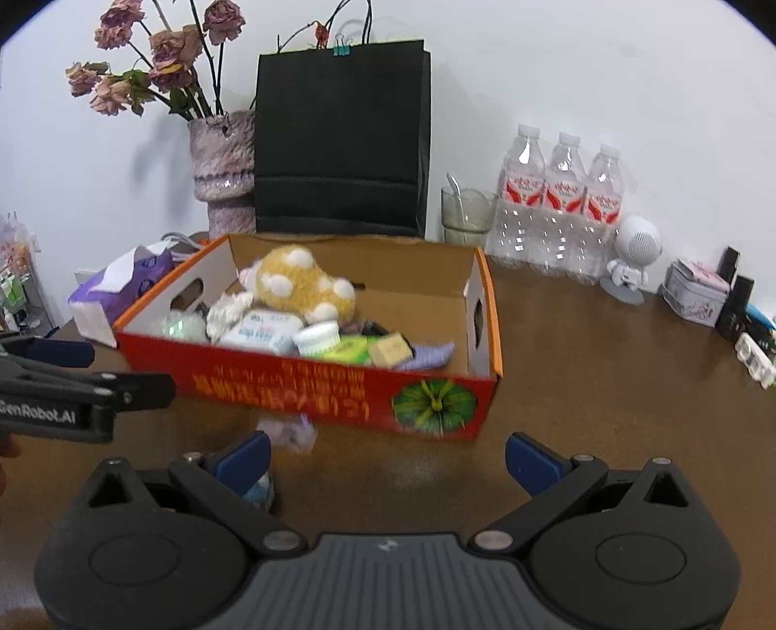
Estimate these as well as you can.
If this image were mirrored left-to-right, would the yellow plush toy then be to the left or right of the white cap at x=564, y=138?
right
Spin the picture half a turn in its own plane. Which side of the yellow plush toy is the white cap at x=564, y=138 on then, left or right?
left
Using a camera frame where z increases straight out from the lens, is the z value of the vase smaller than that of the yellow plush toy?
no
